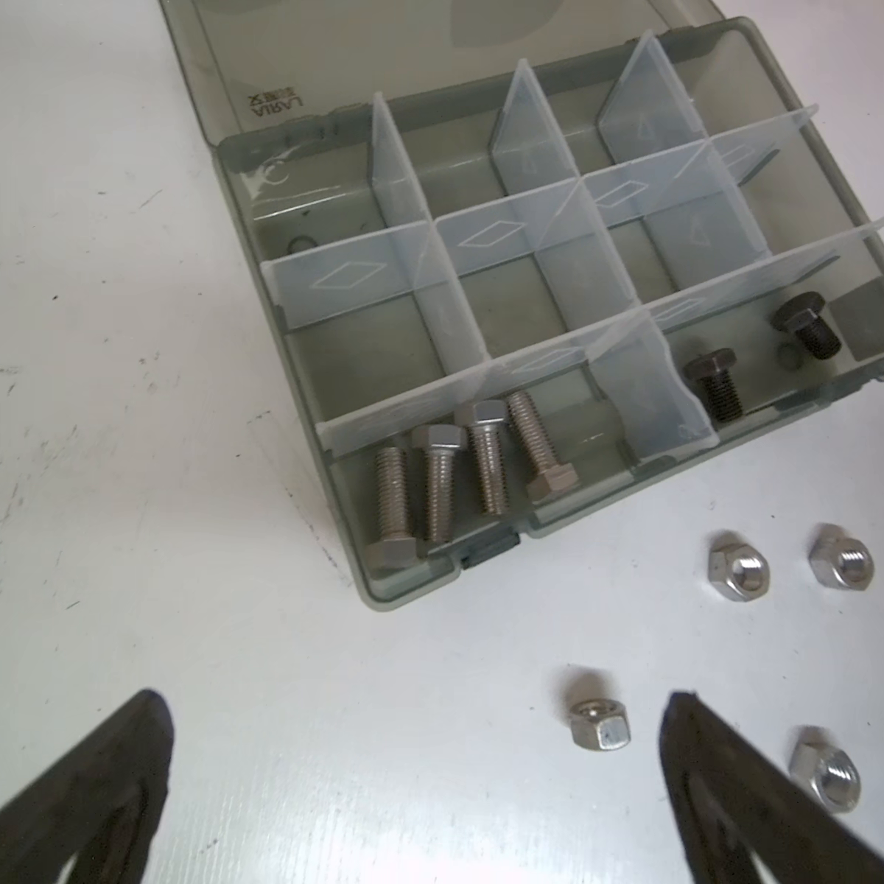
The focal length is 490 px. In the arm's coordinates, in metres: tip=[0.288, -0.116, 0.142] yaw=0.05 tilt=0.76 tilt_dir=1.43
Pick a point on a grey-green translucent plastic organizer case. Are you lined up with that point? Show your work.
Grey-green translucent plastic organizer case: pixel (405, 586)
Spot straight below the gripper: (365, 645)
Gap right in the picture ≈ 0.010 m
Gap up in the picture ≈ 0.023 m
Picture right, in the arm's axes = (cos(yaw), sin(yaw)) = (cos(0.05), sin(0.05)) = (0.999, 0.050)
Picture up, in the arm's axes = (-sin(yaw), cos(yaw)) = (-0.050, 0.999)
Move = gap right · picture right + gap up · picture up = 0.010 · (0.999, 0.050) + 0.023 · (-0.050, 0.999) = (0.009, 0.023) m
Target = tip + move = (0.288, -0.116) + (0.009, 0.023) = (0.297, -0.093) m
Distance to move = √(0.009² + 0.023²) = 0.025 m
Lined up (within 0.02 m)? 0.025 ≥ 0.02, so no
